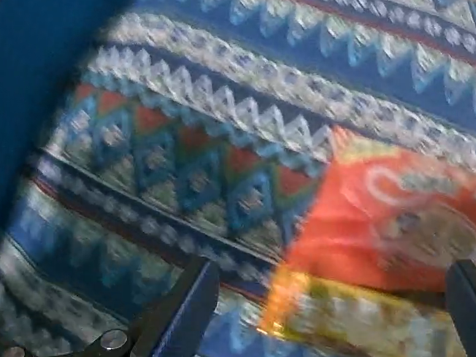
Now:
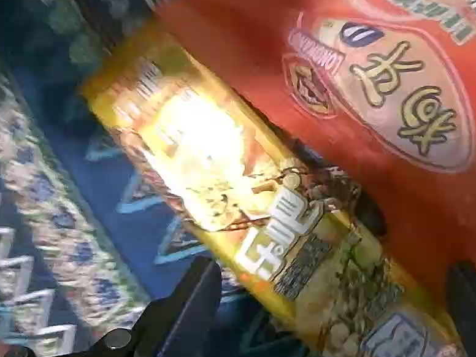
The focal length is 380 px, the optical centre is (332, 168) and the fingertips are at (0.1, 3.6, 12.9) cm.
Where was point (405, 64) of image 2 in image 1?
[436, 226]
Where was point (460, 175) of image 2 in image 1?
out of view
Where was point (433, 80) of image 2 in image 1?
[452, 223]
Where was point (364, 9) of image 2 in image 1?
[397, 203]
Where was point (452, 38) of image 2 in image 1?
[450, 195]
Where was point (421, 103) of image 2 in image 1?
[452, 239]
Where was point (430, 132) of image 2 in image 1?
[465, 250]
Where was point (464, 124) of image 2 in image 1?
out of view
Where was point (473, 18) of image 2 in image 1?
[452, 173]
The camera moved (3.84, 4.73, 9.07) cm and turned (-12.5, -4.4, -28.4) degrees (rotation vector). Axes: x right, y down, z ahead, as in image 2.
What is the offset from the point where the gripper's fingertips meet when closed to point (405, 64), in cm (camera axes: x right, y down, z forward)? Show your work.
Match in image 1: (436, 226)
Lens distortion: too large to triangulate
Estimated depth ~ 10.9 cm
Right of the camera ~ 2.2 cm
Down from the camera ~ -3.1 cm
Offset = (right, down, depth) - fingertips = (2.2, -3.1, 10.9) - (0.1, 3.6, 12.9) = (2.1, -6.7, -2.0) cm
Between the fingers? no
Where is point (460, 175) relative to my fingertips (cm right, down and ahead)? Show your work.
Match in image 1: out of view, so can't triangulate
Estimated depth ~ 11.2 cm
Right of the camera = (x - centre x) * depth / focal length = (460 - 332) * 11.2 / 380 = 3.8 cm
Down from the camera = (y - centre y) * depth / focal length = (175 - 168) * 11.2 / 380 = 0.2 cm
Offset = (right, down, depth) - fingertips = (3.8, 0.2, 11.2) - (0.1, 3.6, 12.9) = (3.7, -3.4, -1.7) cm
Between the fingers? no
